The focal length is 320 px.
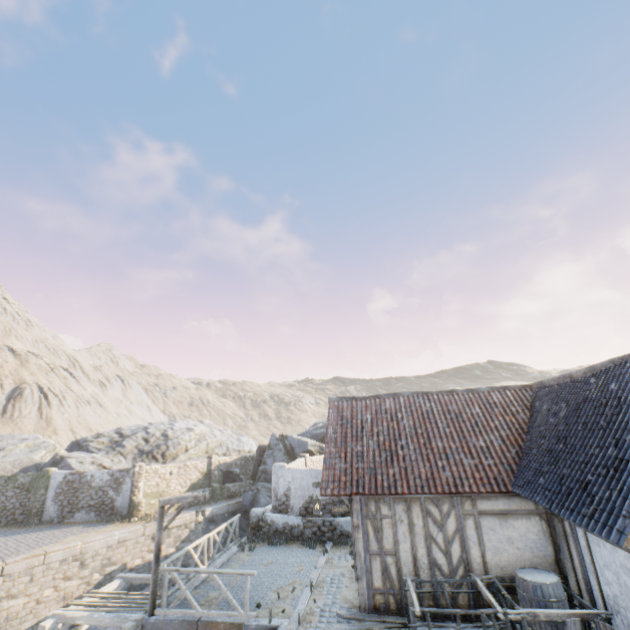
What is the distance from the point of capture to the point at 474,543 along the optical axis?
863 centimetres

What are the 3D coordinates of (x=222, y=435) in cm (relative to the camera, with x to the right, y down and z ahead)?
(-1064, 1401, 3682)

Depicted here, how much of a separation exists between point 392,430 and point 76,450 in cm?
3150

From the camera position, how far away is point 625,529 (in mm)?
4827

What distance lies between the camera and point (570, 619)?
20.1ft

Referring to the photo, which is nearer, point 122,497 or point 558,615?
point 558,615

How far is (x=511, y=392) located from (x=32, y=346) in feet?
297

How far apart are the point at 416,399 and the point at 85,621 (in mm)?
12797

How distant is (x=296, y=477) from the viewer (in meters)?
16.3

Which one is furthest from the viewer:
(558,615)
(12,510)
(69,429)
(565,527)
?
(69,429)

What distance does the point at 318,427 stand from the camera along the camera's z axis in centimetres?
3146

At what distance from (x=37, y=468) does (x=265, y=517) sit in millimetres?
21634

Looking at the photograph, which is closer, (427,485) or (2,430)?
(427,485)

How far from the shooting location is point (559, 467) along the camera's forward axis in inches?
291

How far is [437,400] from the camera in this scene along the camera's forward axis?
12.3 meters

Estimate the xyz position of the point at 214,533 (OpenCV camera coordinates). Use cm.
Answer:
(-405, 882, 1286)

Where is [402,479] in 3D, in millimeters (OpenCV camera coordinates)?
(2636, 4945, 9553)

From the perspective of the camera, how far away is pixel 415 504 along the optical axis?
30.1 feet

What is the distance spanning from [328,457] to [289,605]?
415cm

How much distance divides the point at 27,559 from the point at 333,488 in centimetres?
1525

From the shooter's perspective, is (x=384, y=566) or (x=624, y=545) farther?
(x=384, y=566)

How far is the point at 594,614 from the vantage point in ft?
20.8

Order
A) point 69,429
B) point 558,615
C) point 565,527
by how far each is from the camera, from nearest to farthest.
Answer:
point 558,615 < point 565,527 < point 69,429
